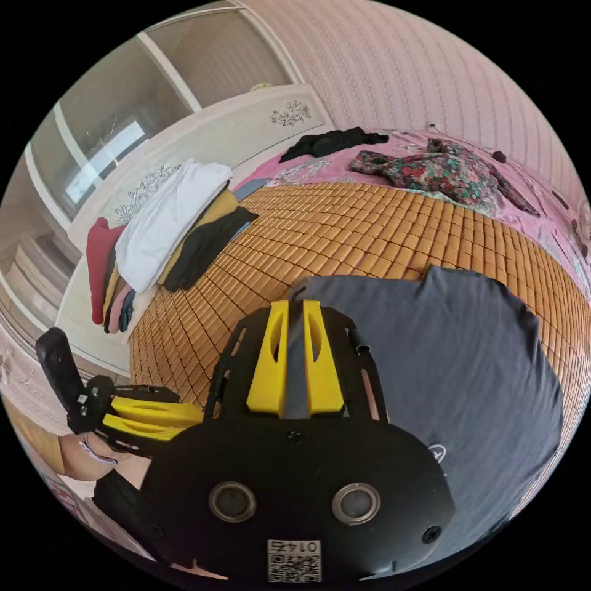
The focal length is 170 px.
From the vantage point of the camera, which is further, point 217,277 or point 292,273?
point 217,277

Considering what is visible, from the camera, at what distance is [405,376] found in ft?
0.470

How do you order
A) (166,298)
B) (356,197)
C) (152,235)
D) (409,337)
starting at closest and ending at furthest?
1. (409,337)
2. (152,235)
3. (356,197)
4. (166,298)

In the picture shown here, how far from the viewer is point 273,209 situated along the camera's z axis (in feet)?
1.467

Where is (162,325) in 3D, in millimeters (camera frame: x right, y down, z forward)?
(-338, 62, 367)

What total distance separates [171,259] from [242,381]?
39.9cm

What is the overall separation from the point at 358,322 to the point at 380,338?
0.106 feet

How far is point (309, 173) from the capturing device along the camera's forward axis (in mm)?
537

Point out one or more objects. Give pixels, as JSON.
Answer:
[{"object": "gray shirt", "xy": [468, 369]}]

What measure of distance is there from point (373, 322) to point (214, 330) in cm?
24.7

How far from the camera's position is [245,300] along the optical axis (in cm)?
28.5

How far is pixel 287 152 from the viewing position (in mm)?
780

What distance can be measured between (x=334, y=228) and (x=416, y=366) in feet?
0.858

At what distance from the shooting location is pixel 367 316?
0.628ft

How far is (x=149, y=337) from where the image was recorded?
1.213 feet

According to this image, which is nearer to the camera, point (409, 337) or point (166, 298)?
point (409, 337)

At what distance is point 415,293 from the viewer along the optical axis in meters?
0.181

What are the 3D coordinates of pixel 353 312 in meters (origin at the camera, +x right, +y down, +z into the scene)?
(0.071, 0.014, 0.201)
